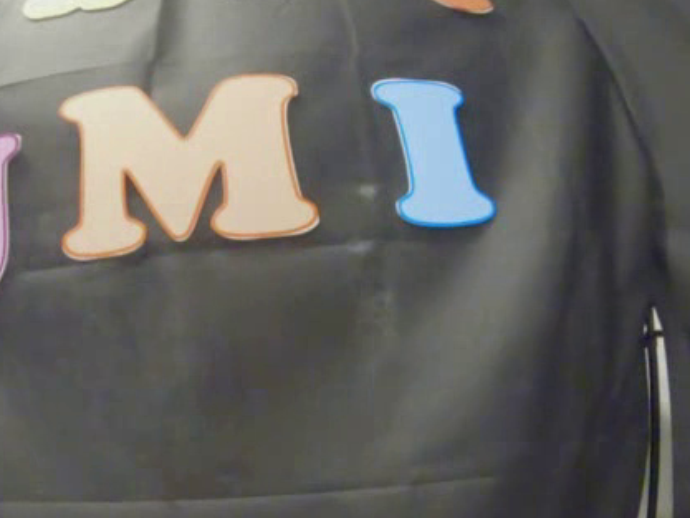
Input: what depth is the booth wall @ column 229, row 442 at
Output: 69.3 centimeters
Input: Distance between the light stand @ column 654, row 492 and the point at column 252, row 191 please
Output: 95.8 centimeters
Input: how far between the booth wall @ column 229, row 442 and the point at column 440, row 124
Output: 68.8 centimeters
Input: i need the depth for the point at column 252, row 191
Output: 80.3 centimeters
